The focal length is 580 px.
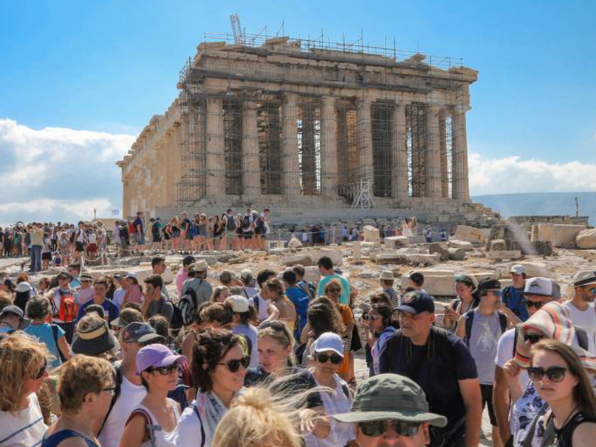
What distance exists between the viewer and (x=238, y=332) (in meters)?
5.00

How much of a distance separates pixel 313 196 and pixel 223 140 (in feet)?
22.7

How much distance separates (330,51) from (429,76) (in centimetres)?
735

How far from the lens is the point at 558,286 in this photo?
4.86 meters

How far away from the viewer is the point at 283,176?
36635 mm

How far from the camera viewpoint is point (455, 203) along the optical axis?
40.2 metres

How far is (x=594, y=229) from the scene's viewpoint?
24619 mm

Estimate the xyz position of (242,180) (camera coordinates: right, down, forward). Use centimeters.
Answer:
(-351, -272, 3674)

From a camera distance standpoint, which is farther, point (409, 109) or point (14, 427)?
point (409, 109)

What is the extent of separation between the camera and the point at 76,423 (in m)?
2.48

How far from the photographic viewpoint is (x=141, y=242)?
20841 mm

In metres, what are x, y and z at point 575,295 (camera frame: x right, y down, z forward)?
(2.61, 0.69, 5.77)

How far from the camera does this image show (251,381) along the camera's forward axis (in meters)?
3.75

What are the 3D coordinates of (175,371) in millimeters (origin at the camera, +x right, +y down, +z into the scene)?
(-673, 812, 3134)

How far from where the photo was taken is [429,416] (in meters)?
2.04

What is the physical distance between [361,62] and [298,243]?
20.0 m

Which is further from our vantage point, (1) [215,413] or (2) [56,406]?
(2) [56,406]

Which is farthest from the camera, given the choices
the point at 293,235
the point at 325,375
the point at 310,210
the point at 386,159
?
the point at 386,159

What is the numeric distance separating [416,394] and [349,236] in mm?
27224

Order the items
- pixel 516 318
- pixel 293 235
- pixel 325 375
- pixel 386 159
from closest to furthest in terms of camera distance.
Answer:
pixel 325 375, pixel 516 318, pixel 293 235, pixel 386 159

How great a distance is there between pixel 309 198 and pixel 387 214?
195 inches

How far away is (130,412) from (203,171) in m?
31.4
